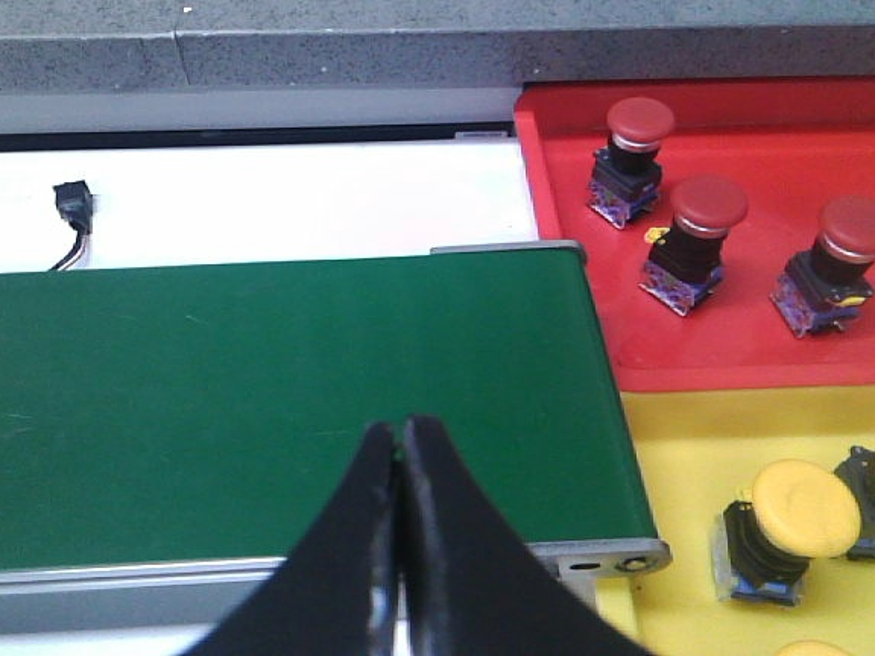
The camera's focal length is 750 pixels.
What would you say the width of the yellow button at (808, 515) is in cm?
Around 3.7 cm, I'd say.

Of the two, the yellow tray at (704, 444) and the yellow button at (808, 515), which is closest to the camera?
The yellow button, by the look of it.

